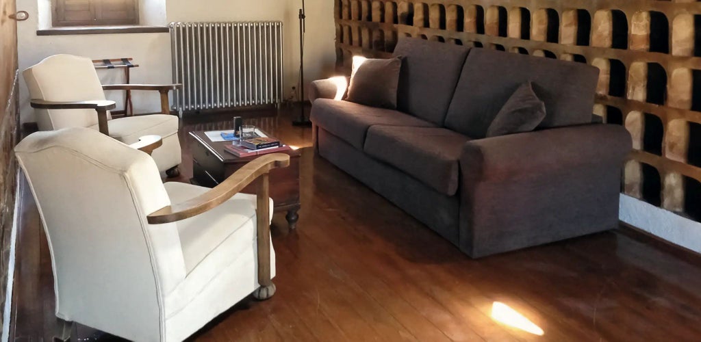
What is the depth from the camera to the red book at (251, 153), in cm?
368.2
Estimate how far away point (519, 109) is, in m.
3.479
